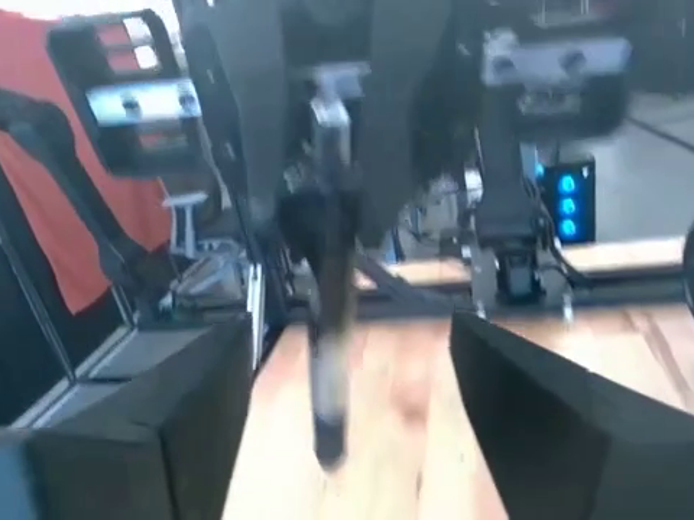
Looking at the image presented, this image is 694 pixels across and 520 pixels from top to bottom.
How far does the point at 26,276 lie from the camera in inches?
77.38

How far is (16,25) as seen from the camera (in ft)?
6.213

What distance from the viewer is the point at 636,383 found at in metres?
0.489

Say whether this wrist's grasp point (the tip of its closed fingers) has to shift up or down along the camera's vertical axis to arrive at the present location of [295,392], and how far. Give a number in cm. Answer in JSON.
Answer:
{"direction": "down", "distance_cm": 14.7}

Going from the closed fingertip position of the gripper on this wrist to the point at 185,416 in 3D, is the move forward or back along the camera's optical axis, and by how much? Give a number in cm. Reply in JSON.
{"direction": "back", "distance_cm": 5.0}

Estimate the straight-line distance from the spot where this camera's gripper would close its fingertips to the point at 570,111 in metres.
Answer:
0.112

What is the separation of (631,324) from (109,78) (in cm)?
61.5

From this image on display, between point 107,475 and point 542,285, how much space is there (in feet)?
2.272

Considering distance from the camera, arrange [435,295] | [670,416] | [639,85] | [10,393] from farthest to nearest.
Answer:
[10,393] > [435,295] > [639,85] > [670,416]

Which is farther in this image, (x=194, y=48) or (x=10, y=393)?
(x=10, y=393)

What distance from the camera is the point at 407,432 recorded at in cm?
48.3

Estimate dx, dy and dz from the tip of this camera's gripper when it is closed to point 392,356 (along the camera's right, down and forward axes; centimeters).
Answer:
(5.5, 10.7, 50.1)

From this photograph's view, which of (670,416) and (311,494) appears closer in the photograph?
(670,416)

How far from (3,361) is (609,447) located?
237.6 cm

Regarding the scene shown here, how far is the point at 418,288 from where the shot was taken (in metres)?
0.717

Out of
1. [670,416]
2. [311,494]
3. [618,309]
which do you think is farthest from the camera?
[618,309]

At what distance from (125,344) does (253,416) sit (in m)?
2.337

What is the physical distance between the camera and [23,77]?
75.76 inches

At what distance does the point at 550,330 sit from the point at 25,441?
2.091ft

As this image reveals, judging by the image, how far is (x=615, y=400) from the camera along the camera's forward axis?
0.067 metres

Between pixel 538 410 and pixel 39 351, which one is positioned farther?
pixel 39 351

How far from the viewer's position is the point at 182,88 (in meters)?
0.166

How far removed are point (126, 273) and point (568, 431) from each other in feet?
2.566

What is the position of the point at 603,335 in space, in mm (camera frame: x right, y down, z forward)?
(303, 90, 569)

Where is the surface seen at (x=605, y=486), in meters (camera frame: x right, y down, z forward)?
(0.033, 0.029, 0.061)

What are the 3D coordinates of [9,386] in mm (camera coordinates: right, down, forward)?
(-1453, 545, 1884)

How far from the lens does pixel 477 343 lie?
94mm
